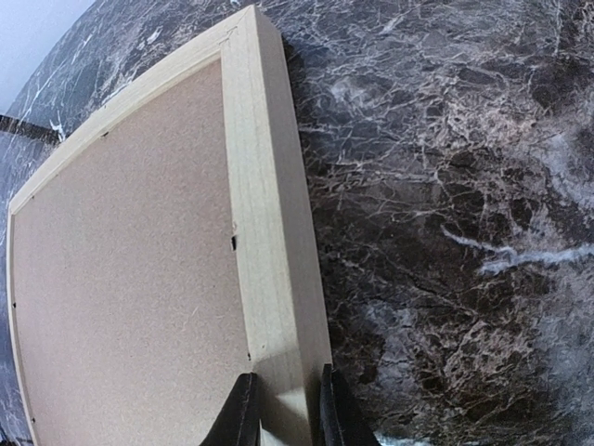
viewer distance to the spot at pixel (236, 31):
11.7 cm
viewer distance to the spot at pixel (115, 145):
16.1 cm
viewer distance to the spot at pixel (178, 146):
13.6 cm
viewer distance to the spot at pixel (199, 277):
12.3 cm
